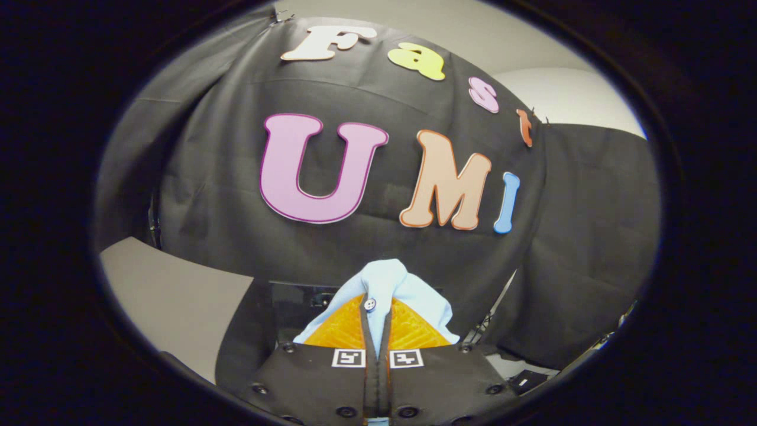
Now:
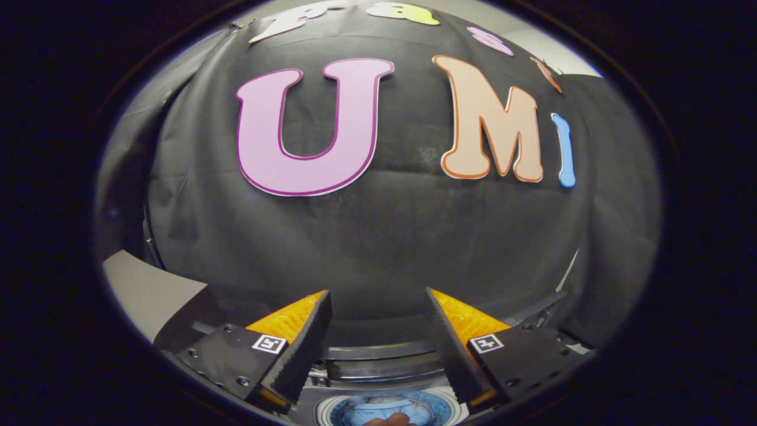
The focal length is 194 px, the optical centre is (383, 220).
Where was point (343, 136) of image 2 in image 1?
[342, 189]
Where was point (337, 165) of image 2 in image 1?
[334, 207]
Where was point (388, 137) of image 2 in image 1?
[366, 194]
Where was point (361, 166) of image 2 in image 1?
[348, 211]
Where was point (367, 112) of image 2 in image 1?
[359, 178]
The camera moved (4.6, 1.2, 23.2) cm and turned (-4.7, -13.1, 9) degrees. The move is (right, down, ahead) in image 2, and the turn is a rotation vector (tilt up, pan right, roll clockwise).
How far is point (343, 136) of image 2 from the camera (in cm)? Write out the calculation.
Same point in image 1: (342, 189)
Lens distortion: too large to triangulate
Estimated depth ≈ 23.0 cm
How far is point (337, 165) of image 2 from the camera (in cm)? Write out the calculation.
Same point in image 1: (334, 207)
Lens distortion: too large to triangulate
Estimated depth ≈ 24.3 cm
